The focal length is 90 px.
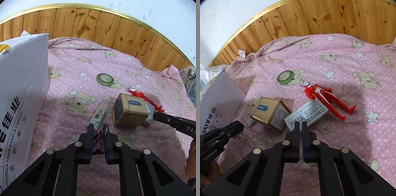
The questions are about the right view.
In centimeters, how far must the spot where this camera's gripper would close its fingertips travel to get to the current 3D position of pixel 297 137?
3.9

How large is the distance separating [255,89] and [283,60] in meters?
0.137

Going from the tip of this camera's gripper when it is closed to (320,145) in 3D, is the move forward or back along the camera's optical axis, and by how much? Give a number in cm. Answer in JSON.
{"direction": "back", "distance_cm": 5.5}

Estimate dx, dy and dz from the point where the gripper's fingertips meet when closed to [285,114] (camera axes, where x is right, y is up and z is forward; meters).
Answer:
(-0.025, 0.010, 0.030)

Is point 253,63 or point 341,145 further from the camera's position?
point 253,63

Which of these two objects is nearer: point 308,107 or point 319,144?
point 319,144

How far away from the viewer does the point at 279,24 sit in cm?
29.8

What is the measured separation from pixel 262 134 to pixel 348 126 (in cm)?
15.9

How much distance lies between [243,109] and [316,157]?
25.0 cm

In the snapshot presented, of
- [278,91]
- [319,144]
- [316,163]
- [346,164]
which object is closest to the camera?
[346,164]

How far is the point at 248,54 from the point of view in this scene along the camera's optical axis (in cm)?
44.3

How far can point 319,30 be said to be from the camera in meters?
0.281

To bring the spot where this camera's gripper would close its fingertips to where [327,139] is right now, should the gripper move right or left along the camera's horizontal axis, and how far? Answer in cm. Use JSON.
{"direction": "right", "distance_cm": 4.1}

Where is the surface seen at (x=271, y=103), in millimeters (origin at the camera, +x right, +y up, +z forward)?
(-43, -9, 145)

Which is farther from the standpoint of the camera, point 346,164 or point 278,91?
point 278,91

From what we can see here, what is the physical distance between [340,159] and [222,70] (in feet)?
1.016

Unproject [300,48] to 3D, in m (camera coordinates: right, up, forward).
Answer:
(0.009, 0.174, 0.296)

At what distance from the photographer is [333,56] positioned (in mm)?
230

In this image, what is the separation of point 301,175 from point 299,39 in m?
0.402

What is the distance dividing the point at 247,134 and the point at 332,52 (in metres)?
0.319

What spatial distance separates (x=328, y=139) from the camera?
124mm

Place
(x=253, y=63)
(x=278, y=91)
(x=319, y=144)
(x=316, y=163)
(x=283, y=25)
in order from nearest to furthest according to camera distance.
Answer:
(x=319, y=144)
(x=316, y=163)
(x=278, y=91)
(x=283, y=25)
(x=253, y=63)

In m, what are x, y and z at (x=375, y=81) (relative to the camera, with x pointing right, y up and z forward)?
(0.166, 0.036, 0.144)

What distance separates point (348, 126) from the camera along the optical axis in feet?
0.406

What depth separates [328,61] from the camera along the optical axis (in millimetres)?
226

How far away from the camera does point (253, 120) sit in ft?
0.620

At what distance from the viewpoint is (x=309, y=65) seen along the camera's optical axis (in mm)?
244
